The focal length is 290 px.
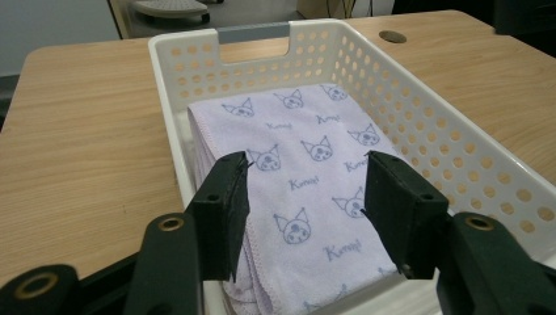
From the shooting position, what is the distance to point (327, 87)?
29.9 centimetres

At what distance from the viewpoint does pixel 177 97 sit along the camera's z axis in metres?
0.303

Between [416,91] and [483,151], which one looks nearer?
[483,151]

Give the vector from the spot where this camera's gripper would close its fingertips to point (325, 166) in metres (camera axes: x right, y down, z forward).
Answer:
(0.030, -0.001, 0.123)

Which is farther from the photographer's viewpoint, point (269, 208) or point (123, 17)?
point (123, 17)

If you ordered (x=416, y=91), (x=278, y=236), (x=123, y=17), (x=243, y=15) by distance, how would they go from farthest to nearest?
(x=243, y=15) > (x=123, y=17) > (x=416, y=91) > (x=278, y=236)

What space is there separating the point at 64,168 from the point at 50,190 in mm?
24

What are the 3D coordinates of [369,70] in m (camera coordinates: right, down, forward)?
(0.094, -0.090, 0.293)

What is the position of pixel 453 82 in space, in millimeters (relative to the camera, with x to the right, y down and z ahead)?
(255, -110, 412)

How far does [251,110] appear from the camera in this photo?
0.857 feet

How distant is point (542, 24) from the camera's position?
0.173m

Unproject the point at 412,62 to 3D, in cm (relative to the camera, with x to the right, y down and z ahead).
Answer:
(21.0, -14.9, 44.3)

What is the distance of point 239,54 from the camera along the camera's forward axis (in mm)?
418

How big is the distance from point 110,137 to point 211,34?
144 mm

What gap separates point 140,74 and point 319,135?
10.03 inches

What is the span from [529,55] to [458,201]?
1.463ft

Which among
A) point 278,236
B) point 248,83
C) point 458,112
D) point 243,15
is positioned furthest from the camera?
point 243,15

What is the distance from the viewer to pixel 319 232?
0.656ft

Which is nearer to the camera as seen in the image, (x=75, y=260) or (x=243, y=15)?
(x=75, y=260)

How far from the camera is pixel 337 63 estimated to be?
1.111 ft

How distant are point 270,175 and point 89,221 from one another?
147 mm

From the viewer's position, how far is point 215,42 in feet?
0.935

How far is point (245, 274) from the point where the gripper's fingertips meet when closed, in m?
0.096

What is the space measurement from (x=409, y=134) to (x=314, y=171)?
0.333 ft

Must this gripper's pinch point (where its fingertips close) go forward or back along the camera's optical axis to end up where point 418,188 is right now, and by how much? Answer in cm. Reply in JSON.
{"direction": "back", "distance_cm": 3.7}

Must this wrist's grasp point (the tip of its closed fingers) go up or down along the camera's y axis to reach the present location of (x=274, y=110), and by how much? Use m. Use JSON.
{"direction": "up", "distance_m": 0.051}

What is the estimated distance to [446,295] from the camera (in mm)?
67
